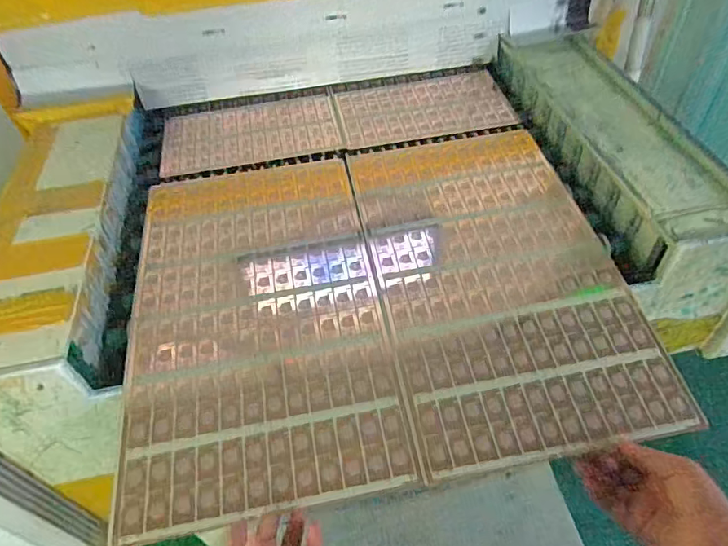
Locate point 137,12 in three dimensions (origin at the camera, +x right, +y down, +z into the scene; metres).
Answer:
(-0.383, -0.441, 0.872)

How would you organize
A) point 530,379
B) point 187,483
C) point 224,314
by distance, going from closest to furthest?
point 187,483 → point 530,379 → point 224,314

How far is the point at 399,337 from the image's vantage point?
2.002 ft

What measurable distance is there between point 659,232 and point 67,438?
780mm

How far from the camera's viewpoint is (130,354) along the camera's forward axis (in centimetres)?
60.9

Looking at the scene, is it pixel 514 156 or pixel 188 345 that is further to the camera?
pixel 514 156

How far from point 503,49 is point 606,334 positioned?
653mm

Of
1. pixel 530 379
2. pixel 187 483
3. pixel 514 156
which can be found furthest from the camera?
pixel 514 156

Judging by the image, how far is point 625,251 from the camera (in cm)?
73.0

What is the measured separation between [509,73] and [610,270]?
1.727 feet

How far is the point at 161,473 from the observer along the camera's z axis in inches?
20.63

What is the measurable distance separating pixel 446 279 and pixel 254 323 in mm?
250

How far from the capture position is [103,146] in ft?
2.63

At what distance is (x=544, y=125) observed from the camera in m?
0.88

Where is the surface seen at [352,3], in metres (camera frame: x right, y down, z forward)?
(-0.020, -0.482, 0.912)

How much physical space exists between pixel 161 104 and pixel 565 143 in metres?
0.73

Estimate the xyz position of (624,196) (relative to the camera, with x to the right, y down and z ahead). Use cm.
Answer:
(35.8, -10.5, 69.0)

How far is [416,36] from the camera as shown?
3.152 ft

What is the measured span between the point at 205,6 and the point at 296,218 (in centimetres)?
42.6

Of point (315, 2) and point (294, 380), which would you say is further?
point (315, 2)

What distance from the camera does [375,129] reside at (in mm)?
906

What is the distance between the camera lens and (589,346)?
1.945ft

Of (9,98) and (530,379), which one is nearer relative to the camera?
(530,379)
